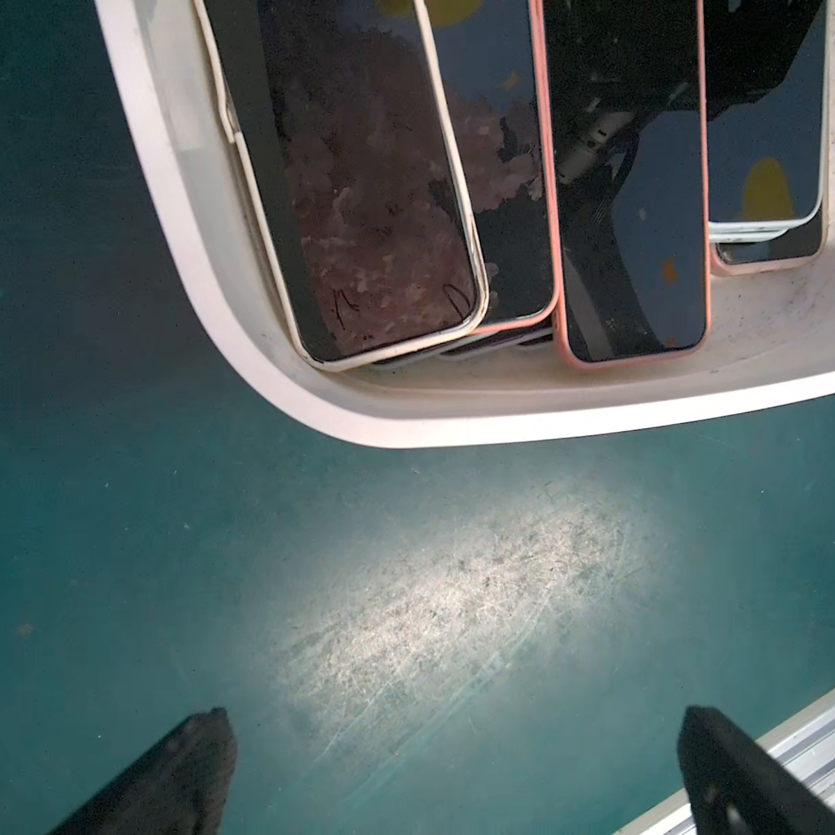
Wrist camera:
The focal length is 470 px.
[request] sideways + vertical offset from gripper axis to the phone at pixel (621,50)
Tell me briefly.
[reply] Move the gripper 6.6 cm right and 13.8 cm up.
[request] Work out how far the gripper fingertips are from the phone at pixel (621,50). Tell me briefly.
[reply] 23.0 cm in a straight line.
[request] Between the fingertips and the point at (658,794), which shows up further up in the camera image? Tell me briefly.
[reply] The fingertips are further up in the camera image.
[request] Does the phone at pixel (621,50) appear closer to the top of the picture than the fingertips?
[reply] Yes.
